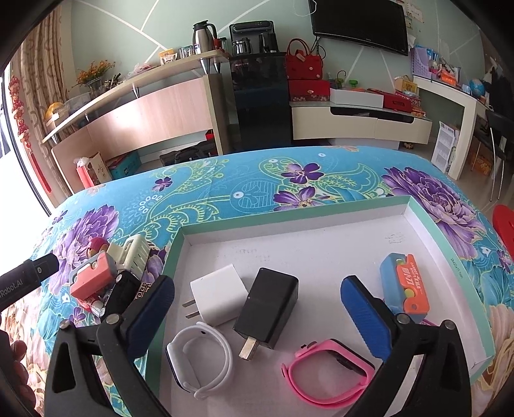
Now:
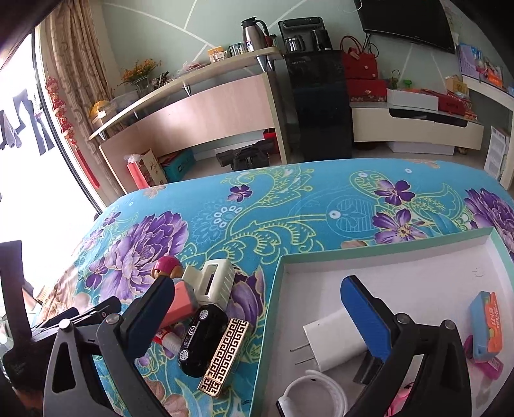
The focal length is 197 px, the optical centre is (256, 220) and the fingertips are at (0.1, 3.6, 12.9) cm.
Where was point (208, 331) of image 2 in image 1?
[123, 293]
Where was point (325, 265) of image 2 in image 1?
[219, 235]
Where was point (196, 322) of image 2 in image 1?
[113, 285]
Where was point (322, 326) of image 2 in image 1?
[206, 281]
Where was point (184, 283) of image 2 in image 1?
[106, 253]
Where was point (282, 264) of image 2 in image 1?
[181, 235]
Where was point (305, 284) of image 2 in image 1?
[203, 252]
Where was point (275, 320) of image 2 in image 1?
[173, 281]
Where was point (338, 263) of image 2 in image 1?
[229, 232]
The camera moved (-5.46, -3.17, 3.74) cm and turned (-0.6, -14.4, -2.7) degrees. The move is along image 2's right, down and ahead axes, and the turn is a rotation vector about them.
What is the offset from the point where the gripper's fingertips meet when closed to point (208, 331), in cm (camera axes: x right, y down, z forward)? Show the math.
Match in image 1: (123, 293)
Lens distortion: large, but it has little effect on this depth
Without the rotation = (123, 293) rotated by (0.6, 14.4, 2.7) degrees = (183, 277)
Disparity in y = 277 - 331 = -54 px
Pixels from centre = 277 - 220 = 57 px
Depth = (focal length * move down - pixels from centre * move ahead) / disparity = (197 * (-3.17) - 57 * 3.74) / (-54) = (-624.49 - 213.18) / (-54) = -837.67 / (-54) = 15.5 cm
Right of the camera ~ -4.3 cm
Down from the camera ~ 10.1 cm
Offset = (right, down, depth) - fingertips = (-4.3, 10.1, 15.5) - (0.1, 3.6, 12.9) = (-4.4, 6.5, 2.6) cm
Is that point where the fingertips would close? no
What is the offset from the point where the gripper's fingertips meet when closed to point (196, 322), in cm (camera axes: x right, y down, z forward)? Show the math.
Match in image 1: (113, 285)
Lens distortion: large, but it has little effect on this depth
Without the rotation = (113, 285) rotated by (0.6, 14.4, 2.7) degrees = (176, 270)
Disparity in y = 270 - 322 = -52 px
Pixels from centre = 270 - 220 = 50 px
Depth = (focal length * move down - pixels from centre * move ahead) / disparity = (197 * (-3.17) - 50 * 3.74) / (-52) = (-624.49 - 187) / (-52) = -811.49 / (-52) = 15.6 cm
Right of the camera ~ -5.4 cm
Down from the camera ~ 9.3 cm
Offset = (right, down, depth) - fingertips = (-5.4, 9.3, 15.6) - (0.1, 3.6, 12.9) = (-5.5, 5.7, 2.7) cm
Is that point where the fingertips would close? no
